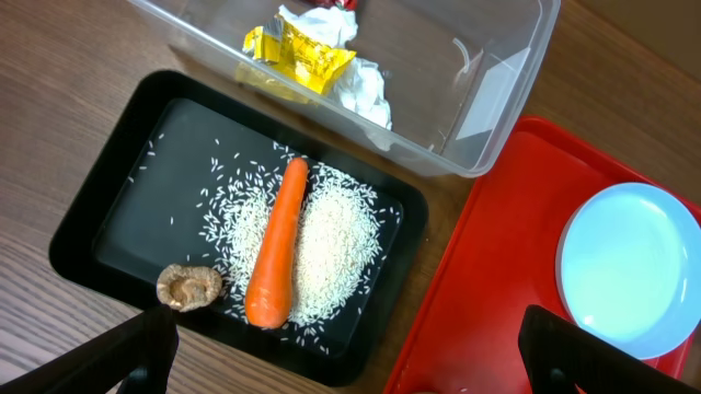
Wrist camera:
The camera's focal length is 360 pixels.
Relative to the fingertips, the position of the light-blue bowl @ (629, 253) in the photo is higher.
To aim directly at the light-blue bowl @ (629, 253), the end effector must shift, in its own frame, down.
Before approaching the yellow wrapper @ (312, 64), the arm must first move 0.03 m left and 0.04 m up.
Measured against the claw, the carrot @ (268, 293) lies left.
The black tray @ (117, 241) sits 0.30 m from the gripper's fingertips.
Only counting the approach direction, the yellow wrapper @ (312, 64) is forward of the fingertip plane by 0.24 m.
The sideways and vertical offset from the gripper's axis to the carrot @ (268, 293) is 0.07 m left and 0.13 m down.
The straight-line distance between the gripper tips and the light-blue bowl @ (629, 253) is 0.44 m.
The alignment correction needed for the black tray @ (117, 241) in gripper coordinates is 0.21 m left and 0.10 m down.
